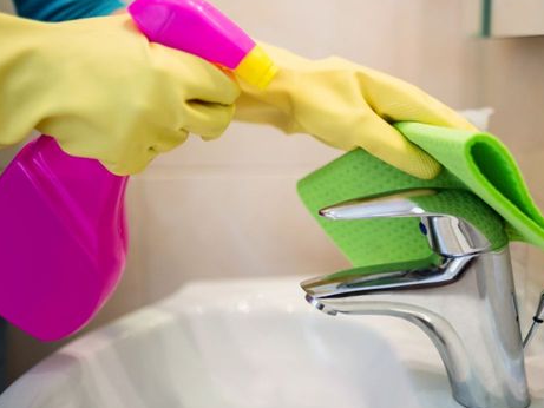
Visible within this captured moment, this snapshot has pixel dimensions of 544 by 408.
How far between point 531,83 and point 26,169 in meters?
0.43

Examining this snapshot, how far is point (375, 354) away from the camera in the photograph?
1.98ft

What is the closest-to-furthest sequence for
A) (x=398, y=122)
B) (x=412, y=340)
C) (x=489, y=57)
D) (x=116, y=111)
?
(x=116, y=111) → (x=398, y=122) → (x=412, y=340) → (x=489, y=57)

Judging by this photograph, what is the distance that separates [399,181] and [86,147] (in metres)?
0.20

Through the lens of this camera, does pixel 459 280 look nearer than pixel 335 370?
Yes

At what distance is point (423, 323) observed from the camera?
484 mm

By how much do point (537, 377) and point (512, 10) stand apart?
304 mm

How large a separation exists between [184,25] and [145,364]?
0.35 m

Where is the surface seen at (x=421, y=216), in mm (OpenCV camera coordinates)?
(94, 8, 437)

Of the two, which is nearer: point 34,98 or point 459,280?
point 34,98

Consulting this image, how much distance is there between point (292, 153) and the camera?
756mm

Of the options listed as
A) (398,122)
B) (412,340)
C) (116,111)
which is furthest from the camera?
(412,340)

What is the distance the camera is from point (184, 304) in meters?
0.67

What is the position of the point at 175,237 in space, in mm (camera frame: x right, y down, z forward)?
(-107, 37, 768)

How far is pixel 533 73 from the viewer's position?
2.02ft

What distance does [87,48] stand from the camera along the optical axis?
367 millimetres

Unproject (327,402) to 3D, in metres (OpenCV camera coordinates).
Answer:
(0.05, 0.17, 0.61)

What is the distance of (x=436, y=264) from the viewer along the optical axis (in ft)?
1.51

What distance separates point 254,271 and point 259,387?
6.6 inches

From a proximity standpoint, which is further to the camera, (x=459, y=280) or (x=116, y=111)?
(x=459, y=280)

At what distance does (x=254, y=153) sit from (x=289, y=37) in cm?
13

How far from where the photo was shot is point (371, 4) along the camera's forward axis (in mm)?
725

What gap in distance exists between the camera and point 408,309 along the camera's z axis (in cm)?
48
